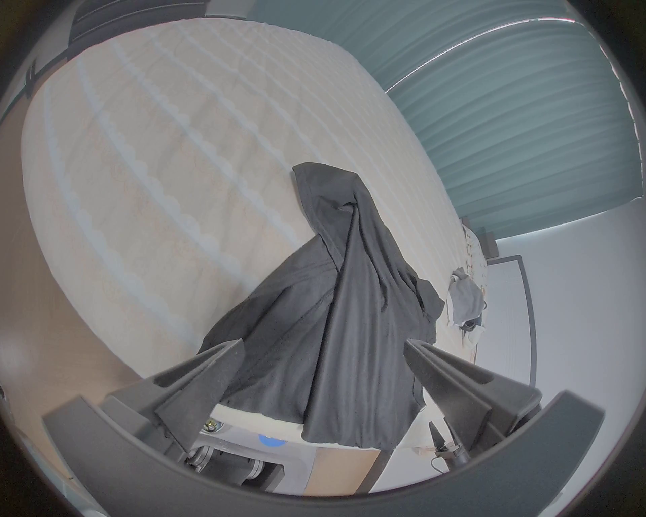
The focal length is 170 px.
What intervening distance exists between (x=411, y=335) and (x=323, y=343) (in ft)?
0.803

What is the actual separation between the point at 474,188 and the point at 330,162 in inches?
65.03

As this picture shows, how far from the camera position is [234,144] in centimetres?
18.2

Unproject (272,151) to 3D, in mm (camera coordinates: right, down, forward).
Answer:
(-70, -148, 215)

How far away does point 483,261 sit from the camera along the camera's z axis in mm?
1126

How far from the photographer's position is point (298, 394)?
171 millimetres

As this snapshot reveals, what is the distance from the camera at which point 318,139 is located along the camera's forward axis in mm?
279

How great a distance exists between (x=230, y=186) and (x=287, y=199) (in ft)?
0.236

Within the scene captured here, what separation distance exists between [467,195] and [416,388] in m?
1.672

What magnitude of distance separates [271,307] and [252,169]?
166mm

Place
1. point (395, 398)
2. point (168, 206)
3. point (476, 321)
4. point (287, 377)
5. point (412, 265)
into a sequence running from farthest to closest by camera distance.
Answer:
point (476, 321), point (412, 265), point (395, 398), point (287, 377), point (168, 206)

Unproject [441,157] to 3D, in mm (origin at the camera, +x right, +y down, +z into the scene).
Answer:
(992, -842, 1161)

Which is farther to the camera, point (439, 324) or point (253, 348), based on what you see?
point (439, 324)

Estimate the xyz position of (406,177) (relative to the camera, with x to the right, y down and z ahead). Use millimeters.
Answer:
(277, -269, 513)

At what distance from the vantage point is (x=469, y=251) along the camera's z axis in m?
1.033

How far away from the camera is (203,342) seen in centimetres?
13.1

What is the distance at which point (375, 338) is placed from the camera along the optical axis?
0.857ft

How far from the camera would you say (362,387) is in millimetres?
231

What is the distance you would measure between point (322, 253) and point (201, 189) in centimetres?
16.2

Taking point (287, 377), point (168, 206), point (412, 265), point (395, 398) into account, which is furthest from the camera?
point (412, 265)

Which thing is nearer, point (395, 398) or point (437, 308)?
point (395, 398)

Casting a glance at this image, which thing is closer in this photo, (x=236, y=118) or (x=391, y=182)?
(x=236, y=118)

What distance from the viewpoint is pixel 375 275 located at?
0.936 feet
